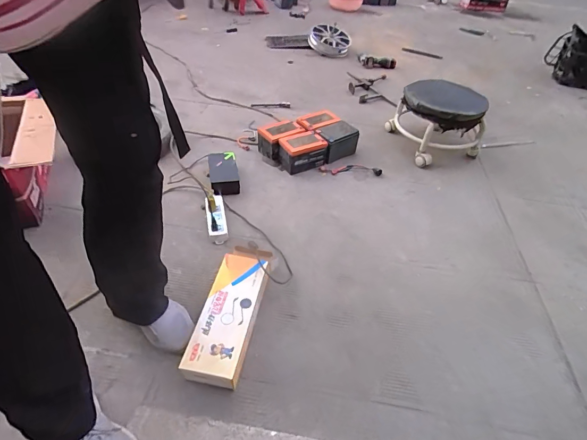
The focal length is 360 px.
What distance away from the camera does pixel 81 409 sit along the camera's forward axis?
0.574 meters

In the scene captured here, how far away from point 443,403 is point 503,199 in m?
0.752

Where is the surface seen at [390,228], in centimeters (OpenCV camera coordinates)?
(29.9, 2.7, 110.2)

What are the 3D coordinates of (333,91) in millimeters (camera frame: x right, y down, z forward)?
(204, -661, 1840)

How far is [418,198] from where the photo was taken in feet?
4.003

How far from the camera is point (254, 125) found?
4.951 ft

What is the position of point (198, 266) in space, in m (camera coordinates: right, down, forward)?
(-0.248, 0.122, 0.933)

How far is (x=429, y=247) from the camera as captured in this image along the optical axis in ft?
3.427

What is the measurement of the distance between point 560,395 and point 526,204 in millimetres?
642

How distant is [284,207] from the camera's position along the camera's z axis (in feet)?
3.677

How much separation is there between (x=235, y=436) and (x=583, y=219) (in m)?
1.204

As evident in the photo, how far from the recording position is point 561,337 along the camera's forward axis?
2.809 feet

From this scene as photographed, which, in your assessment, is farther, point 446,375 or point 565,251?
point 565,251

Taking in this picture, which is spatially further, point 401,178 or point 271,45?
point 271,45

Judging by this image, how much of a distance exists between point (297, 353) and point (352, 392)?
0.145 meters

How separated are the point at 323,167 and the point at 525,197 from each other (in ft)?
2.327

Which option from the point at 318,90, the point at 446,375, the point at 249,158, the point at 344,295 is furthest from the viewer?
the point at 318,90

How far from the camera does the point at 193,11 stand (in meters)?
2.296

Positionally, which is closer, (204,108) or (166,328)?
(166,328)

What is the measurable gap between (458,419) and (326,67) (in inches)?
69.01

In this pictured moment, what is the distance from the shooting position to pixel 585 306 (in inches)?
36.18

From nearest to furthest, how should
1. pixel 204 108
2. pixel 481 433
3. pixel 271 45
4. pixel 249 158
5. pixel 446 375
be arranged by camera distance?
pixel 481 433 → pixel 446 375 → pixel 249 158 → pixel 204 108 → pixel 271 45

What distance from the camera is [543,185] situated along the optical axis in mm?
1264
